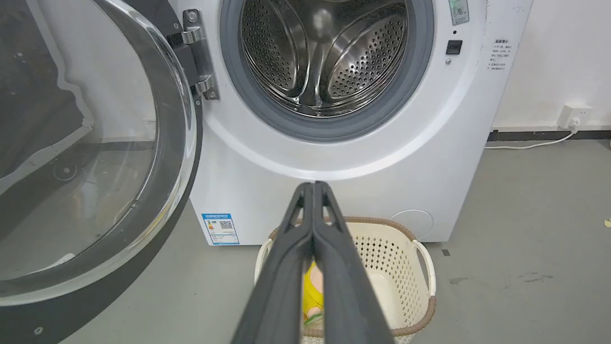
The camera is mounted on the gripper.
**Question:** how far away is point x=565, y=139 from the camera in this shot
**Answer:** ~105.3 centimeters

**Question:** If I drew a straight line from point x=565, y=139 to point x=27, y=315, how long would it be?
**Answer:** ~160.9 centimeters

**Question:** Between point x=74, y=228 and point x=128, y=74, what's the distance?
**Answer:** ~19.0 centimeters

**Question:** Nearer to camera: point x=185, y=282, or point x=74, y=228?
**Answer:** point x=74, y=228

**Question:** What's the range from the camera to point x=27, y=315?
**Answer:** ~28.1 centimeters

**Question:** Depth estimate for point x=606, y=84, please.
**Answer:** ~91.9 centimeters

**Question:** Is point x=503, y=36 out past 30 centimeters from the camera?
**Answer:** yep

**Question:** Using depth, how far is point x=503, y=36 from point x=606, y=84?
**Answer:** ~99.7 centimeters

